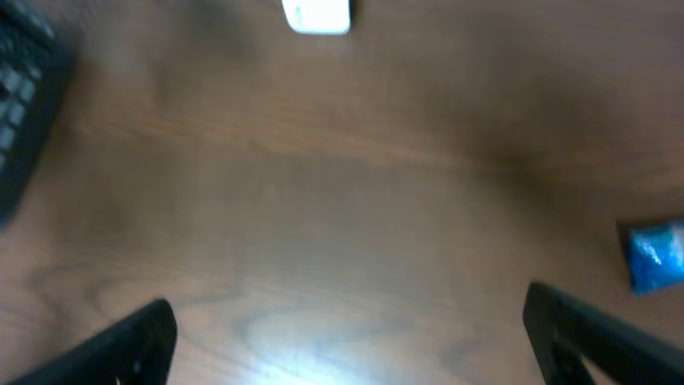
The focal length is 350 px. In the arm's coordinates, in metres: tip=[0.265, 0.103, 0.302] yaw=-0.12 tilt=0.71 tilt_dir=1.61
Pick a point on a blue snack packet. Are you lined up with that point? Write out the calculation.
Blue snack packet: at (654, 251)
Where the gripper would land if lowered vertically: (376, 294)
Gap right in the image ≈ 0.268 m
Gap up in the image ≈ 0.042 m
Image right, in the arm's axes = (cos(yaw), sin(yaw)) = (cos(-0.12), sin(-0.12)) = (0.993, -0.120)
Image up, in the arm's axes = (-sin(yaw), cos(yaw)) = (0.120, 0.993)
Move = gap right × image right + gap up × image up = 0.268 × (0.993, -0.120) + 0.042 × (0.120, 0.993) = (0.271, 0.010) m
Goal = tip + move = (0.265, 0.103) + (0.271, 0.010) = (0.536, 0.113) m
Distance to move = √(0.271² + 0.010²) = 0.271 m
Lined up (within 0.02 m)? 0.271 ≥ 0.02, so no
